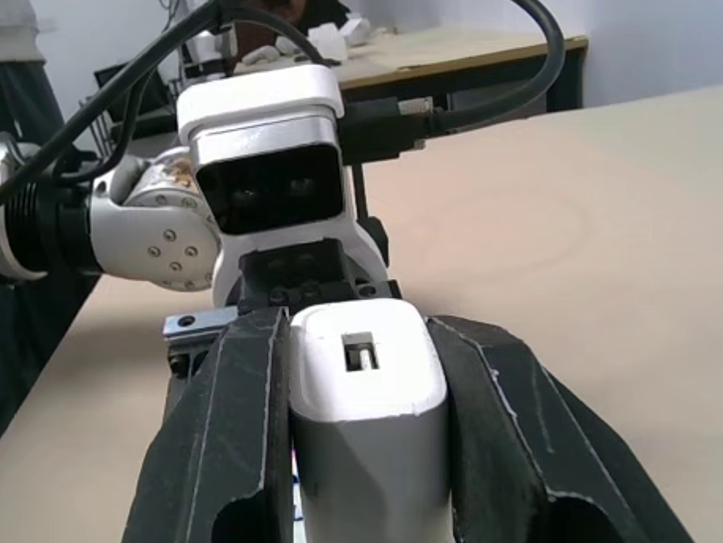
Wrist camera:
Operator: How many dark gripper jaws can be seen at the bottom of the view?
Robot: There are two dark jaws.
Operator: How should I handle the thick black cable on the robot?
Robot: Keep it clear of the moving joints and avoid pulling or sharply bending it.
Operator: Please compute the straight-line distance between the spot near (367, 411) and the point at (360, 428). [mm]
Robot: About 2 millimetres
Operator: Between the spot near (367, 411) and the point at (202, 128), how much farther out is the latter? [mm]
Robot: About 96 millimetres
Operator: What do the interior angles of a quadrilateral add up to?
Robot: They add up to 360 degrees.
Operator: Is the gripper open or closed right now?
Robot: Partly open, gripping an object
